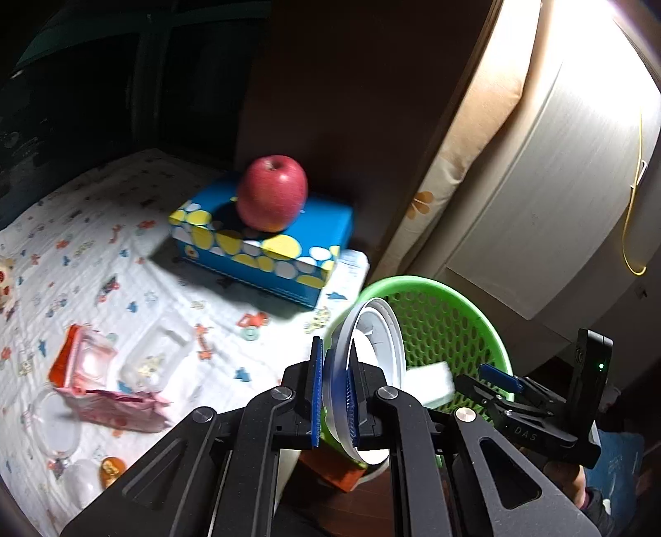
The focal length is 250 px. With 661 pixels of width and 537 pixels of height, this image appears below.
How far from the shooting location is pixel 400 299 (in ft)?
1.232

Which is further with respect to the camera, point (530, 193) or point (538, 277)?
point (538, 277)

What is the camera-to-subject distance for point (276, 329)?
306mm

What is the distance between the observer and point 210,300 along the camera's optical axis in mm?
311

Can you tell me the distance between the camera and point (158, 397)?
0.209m

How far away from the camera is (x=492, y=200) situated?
0.487m

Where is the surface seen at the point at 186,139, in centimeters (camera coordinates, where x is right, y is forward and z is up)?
(-39.4, 54.1, 39.1)

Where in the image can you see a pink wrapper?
(112, 401)

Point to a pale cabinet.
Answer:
[558, 186]

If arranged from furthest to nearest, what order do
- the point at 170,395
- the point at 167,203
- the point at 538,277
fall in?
the point at 538,277, the point at 167,203, the point at 170,395

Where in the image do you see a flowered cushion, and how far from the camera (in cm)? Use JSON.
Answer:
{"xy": [455, 157], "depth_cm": 52.8}

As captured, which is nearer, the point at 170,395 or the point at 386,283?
the point at 170,395

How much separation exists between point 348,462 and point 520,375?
87.2 cm

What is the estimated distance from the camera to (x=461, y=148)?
506 millimetres

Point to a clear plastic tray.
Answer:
(161,351)

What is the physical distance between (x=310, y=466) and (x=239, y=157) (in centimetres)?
61.2

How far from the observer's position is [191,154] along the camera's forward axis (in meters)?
0.556

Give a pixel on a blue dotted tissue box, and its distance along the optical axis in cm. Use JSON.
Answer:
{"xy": [265, 248], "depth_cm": 27.6}

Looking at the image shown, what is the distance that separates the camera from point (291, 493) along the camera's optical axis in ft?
1.841

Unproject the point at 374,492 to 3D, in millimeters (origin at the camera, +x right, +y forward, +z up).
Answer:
(149, 626, -710)

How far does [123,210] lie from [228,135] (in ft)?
0.982

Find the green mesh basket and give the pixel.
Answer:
[413, 285]

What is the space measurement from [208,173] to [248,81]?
0.281 m
